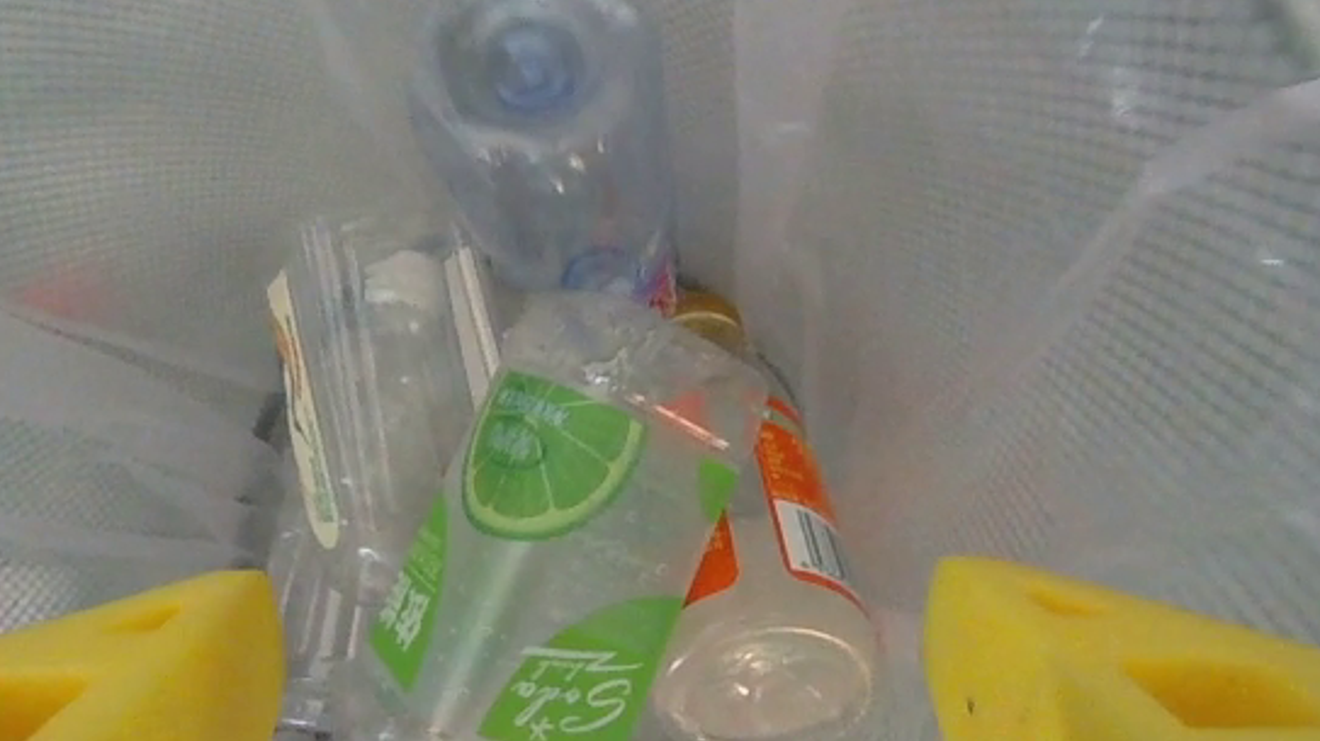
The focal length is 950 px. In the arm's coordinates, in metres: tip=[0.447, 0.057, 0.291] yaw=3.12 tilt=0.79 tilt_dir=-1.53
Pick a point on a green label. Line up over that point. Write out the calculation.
Green label: pixel (570, 705)
Spot straight below the gripper: (635, 603)
Gap right in the image ≈ -0.015 m
Gap up in the image ≈ -0.021 m
Image right, in the arm's axes = (cos(yaw), sin(yaw)) = (cos(3.12), sin(3.12)) = (-1.000, 0.022)
Image up, in the arm's axes = (-sin(yaw), cos(yaw)) = (-0.022, -1.000)
Move = gap right × image right + gap up × image up = -0.015 × (-1.000, 0.022) + (-0.021) × (-0.022, -1.000) = (0.015, 0.021) m
Goal = tip + move = (0.447, 0.057) + (0.015, 0.021) = (0.462, 0.078) m
Distance to move = √(0.015² + 0.021²) = 0.026 m
Lined up before the move (within 0.02 m)? 0.026 ≥ 0.02, so no
